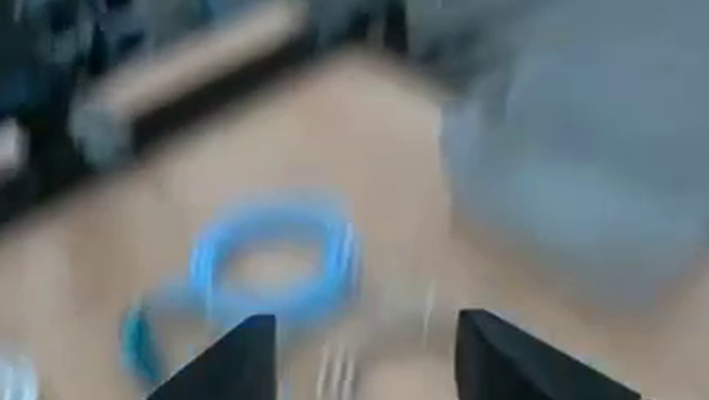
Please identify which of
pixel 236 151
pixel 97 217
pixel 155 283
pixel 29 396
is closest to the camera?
pixel 29 396

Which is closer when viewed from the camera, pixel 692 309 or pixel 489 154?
pixel 692 309

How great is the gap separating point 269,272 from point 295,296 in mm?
49

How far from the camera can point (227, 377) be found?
0.08 m

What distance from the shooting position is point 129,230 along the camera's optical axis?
2.286 ft

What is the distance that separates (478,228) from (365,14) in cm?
43.2

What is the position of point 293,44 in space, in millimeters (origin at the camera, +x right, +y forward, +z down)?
(-79, 889, -194)

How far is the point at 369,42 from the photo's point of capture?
0.96 m

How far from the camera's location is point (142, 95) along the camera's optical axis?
0.81m

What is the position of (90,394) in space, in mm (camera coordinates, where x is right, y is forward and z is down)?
(-207, 534, 152)

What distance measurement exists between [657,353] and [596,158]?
0.556ft

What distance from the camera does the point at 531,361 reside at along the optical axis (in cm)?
8.6

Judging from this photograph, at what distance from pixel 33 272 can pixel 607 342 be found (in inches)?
20.16

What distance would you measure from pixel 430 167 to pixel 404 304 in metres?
0.20

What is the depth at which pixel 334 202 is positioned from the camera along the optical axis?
700 mm

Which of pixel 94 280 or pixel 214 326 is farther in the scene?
pixel 94 280

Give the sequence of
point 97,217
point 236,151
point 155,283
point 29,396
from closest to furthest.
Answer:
1. point 29,396
2. point 155,283
3. point 97,217
4. point 236,151

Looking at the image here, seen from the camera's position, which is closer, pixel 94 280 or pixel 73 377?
pixel 73 377

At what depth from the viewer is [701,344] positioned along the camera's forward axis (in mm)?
523

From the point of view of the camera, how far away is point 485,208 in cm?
62.2

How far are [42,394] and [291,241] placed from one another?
9.92 inches

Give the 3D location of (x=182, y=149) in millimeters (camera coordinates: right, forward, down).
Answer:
(-201, 808, -58)

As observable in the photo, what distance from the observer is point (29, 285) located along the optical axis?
64.4 cm
